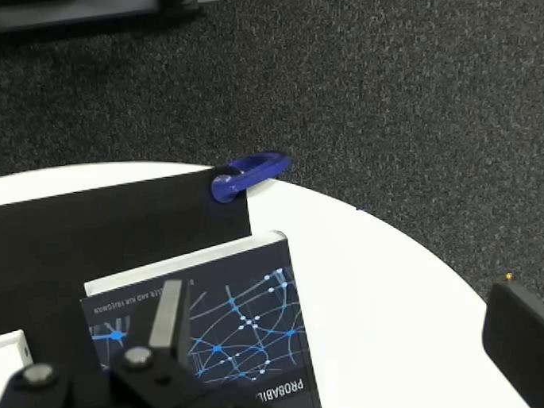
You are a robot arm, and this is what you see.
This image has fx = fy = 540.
* **the dark book at (249, 323)–the point at (370, 206) distance:** 0.94m
* **the black mat at (46, 244)–the point at (376, 136) distance:** 1.03m
* **the point at (321, 391)–the point at (64, 263) distance:** 0.33m
* **the point at (249, 9)–the point at (495, 242) distance:** 0.92m
